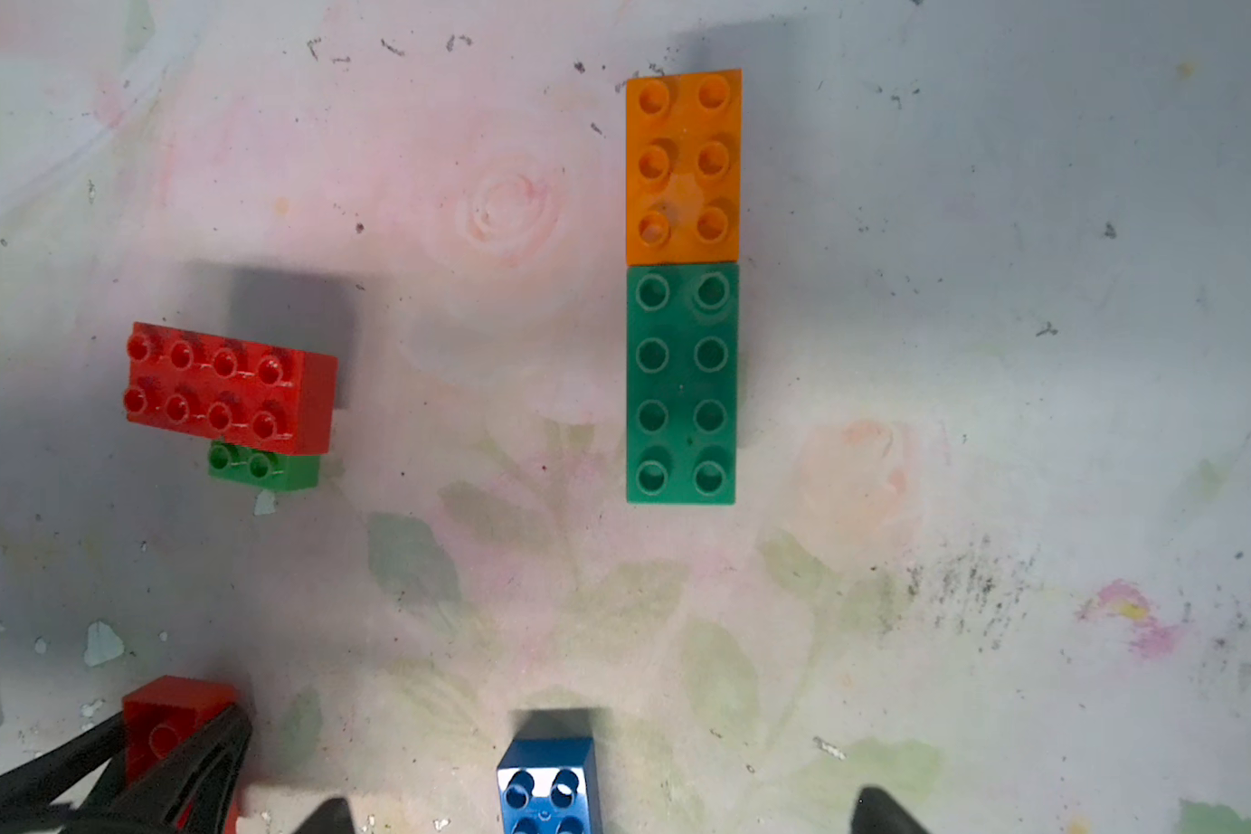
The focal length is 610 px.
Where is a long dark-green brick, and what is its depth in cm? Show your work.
Pixel: (680, 381)
Opposite edges: (627, 383), (736, 384)
Apparent size = √((736 − 627)² + (384 − 383)²) = 109 px
Real size ≈ 3.1 cm
Depth = focal length × real size / apparent size = 610 × 3.1 / 109 = 17.3 cm
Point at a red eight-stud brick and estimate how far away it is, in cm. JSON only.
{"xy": [231, 389], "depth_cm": 20.0}
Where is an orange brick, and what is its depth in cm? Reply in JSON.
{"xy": [685, 166], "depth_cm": 17.1}
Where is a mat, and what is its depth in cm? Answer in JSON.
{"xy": [1025, 473], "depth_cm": 19.8}
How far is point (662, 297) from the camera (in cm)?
17.3
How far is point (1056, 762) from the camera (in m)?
0.203
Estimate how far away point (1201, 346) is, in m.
0.187
